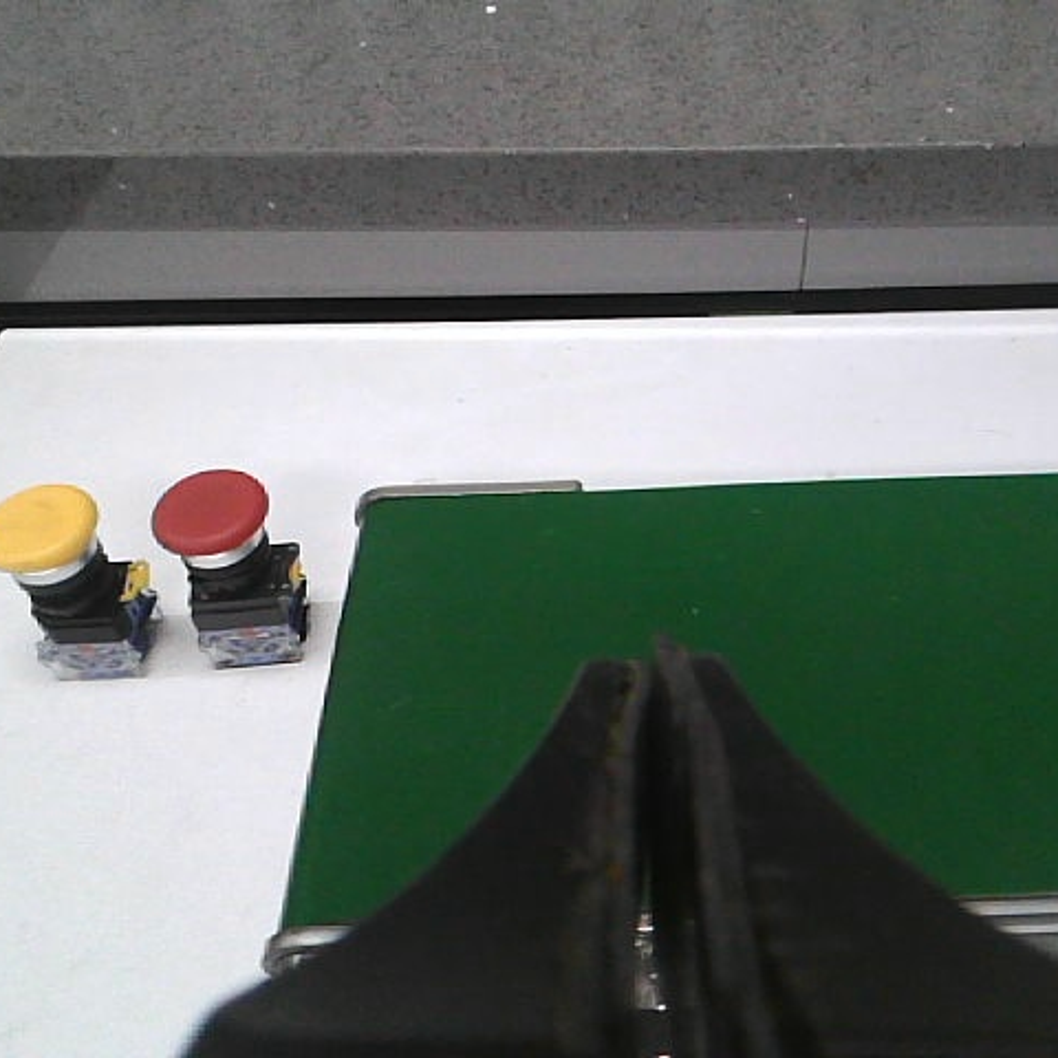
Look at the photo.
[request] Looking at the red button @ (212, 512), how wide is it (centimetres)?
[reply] roughly 3.7 centimeters
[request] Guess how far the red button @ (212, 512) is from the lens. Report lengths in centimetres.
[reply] roughly 37.2 centimeters
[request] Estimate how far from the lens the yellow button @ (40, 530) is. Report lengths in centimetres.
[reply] roughly 36.7 centimeters
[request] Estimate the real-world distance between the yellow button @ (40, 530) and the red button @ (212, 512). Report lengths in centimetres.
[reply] roughly 5.6 centimeters
